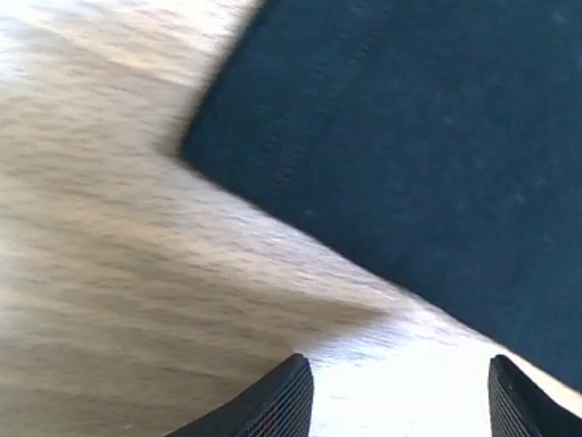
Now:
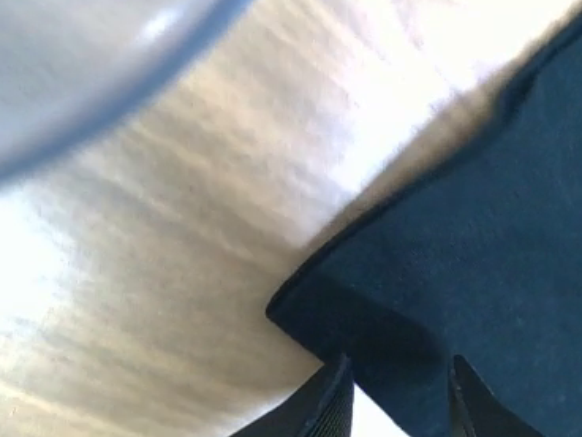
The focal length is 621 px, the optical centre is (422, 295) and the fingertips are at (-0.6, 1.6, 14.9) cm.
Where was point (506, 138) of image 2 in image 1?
out of view
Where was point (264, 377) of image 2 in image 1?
[197, 216]
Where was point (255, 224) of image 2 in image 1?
[144, 28]
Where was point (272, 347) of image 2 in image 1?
[197, 177]
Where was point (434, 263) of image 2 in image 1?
[349, 58]
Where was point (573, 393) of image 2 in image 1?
[530, 192]
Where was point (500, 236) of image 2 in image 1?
[394, 15]
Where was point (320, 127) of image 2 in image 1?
out of view
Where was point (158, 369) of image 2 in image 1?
[67, 220]
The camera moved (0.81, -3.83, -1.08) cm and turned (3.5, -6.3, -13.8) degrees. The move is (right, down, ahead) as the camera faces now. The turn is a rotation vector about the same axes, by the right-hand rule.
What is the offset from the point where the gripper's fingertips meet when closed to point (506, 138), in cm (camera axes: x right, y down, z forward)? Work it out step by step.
In image 1: out of view, so can't triangulate
Estimated depth ~ 14.5 cm
Right of the camera = (x - centre x) * depth / focal length = (506 - 422) * 14.5 / 621 = 2.0 cm
Down from the camera = (y - centre y) * depth / focal length = (138 - 295) * 14.5 / 621 = -3.7 cm
From the fingertips = (right, down, depth) - fingertips = (2.0, -3.7, 14.5) - (-0.6, 1.6, 14.9) = (2.6, -5.3, -0.4) cm
Between the fingers? no
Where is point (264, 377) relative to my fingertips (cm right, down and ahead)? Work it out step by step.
In image 1: (197, 216)
Lens distortion: small
With the camera's turn undone = (197, 216) rotated by (-3.5, 6.3, 13.8) degrees = (292, 215)
Shift in y = 215 - 377 = -162 px
Pixels from centre = 215 - 295 = -80 px
Depth = (focal length * move down - pixels from centre * move ahead) / shift = (621 * (-3.83) - (-80) * (-1.08)) / (-162) = (-2378.43 - 86.4) / (-162) = -2464.83 / (-162) = 15.2 cm
Right of the camera = (x - centre x) * depth / focal length = (264 - 422) * 15.2 / 621 = -3.9 cm
Down from the camera = (y - centre y) * depth / focal length = (377 - 295) * 15.2 / 621 = 2.0 cm
From the fingertips = (right, down, depth) - fingertips = (-3.9, 2.0, 15.2) - (-0.6, 1.6, 14.9) = (-3.3, 0.4, 0.3) cm
Between the fingers? maybe
